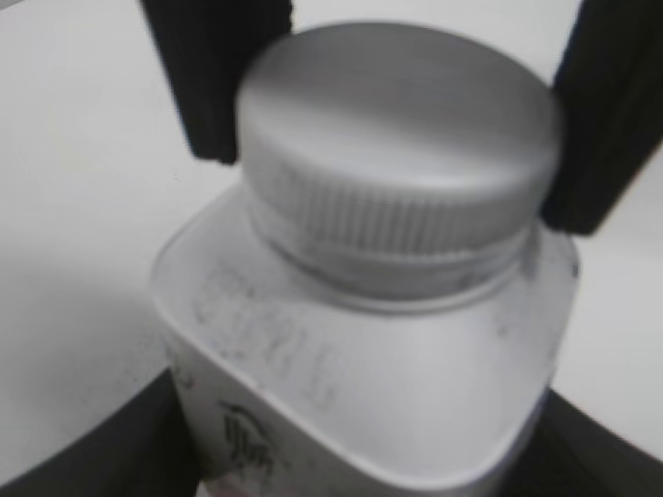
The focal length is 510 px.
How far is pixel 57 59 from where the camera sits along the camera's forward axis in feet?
0.901

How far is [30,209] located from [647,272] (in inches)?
10.09

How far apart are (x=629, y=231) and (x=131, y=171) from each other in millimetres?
229

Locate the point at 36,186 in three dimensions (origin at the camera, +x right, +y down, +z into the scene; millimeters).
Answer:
(-120, -19, 207)

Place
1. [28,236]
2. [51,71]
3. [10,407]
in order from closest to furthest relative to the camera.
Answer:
[10,407] < [28,236] < [51,71]

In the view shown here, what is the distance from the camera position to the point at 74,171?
0.216 metres

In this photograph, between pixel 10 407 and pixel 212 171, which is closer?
pixel 10 407

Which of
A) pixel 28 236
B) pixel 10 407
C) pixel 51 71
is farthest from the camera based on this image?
pixel 51 71

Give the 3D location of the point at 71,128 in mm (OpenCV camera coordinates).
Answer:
(-121, -48, 236)

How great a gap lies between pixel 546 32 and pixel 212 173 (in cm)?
31.0

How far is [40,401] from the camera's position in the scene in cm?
14.6

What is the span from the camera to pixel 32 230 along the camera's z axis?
0.191 meters

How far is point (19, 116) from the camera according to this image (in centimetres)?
23.6

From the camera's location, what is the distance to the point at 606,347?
19.0 centimetres

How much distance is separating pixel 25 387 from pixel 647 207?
27.6cm

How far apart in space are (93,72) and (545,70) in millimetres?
287

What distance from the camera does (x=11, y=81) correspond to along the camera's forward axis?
255 millimetres

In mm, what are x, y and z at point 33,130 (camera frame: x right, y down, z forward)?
(-136, -46, 231)

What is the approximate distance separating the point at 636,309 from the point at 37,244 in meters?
0.232

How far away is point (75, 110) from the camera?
24.6 cm

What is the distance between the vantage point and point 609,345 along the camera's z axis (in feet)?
0.628

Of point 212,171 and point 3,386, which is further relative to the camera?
point 212,171

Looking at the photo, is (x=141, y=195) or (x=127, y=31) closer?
(x=141, y=195)
